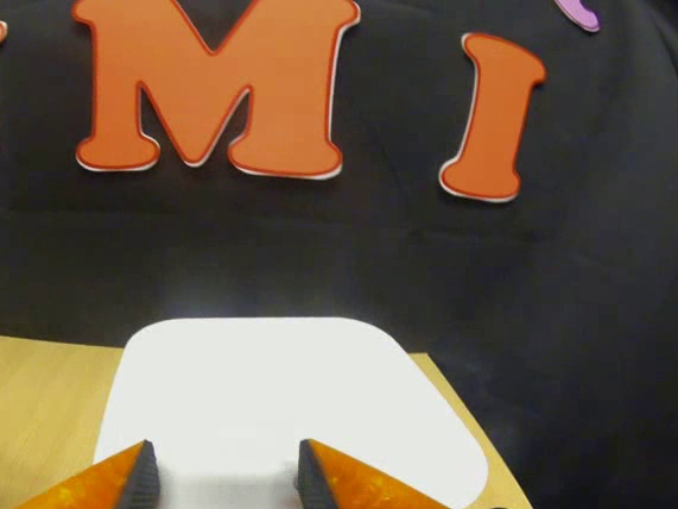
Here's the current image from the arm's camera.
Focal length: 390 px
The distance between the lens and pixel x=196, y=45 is thirty-six centimetres.
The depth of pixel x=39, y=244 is forty-three centimetres.
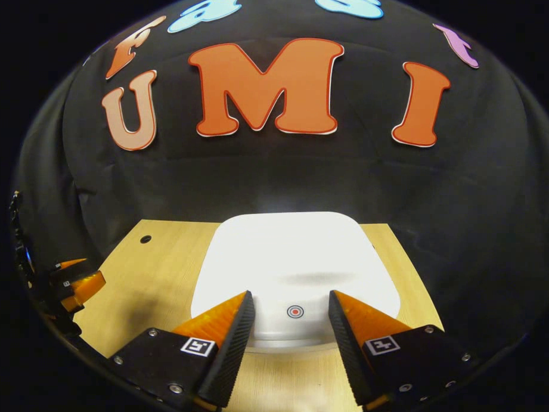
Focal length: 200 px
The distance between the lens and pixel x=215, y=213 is sixty-four centimetres.
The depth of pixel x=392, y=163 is forty-four centimetres.
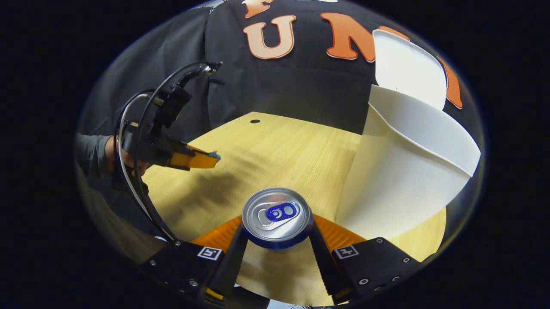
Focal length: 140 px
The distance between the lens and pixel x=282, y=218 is eleven centimetres.
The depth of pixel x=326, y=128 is fifty-one centimetres.
